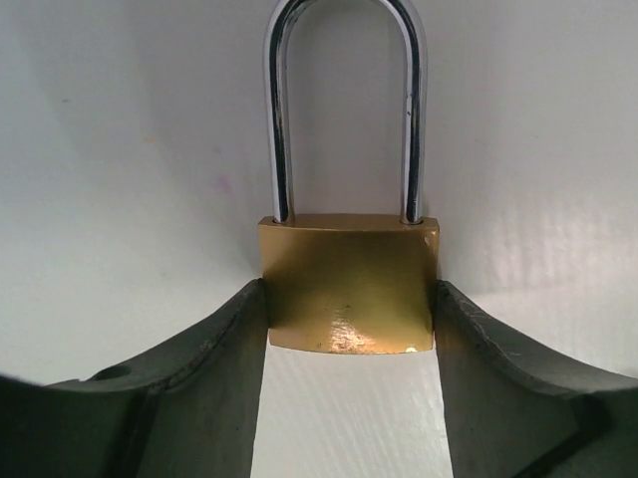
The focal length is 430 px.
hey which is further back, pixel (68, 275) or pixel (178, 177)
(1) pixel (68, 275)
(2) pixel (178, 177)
(1) pixel (68, 275)
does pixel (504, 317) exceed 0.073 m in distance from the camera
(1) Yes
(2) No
(1) Yes
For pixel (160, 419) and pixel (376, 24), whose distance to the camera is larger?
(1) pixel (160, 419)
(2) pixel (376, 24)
(2) pixel (376, 24)
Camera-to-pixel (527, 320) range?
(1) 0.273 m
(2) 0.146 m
(2) 0.146 m
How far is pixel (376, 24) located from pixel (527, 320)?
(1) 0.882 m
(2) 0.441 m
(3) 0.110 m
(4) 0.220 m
(3) 0.110 m
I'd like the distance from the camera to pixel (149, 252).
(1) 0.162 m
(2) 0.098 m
(1) 0.162 m
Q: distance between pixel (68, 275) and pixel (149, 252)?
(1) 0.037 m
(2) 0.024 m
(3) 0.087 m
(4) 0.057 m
(1) 0.037 m
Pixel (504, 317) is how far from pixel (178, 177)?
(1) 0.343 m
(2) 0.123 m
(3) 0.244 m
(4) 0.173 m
(2) 0.123 m
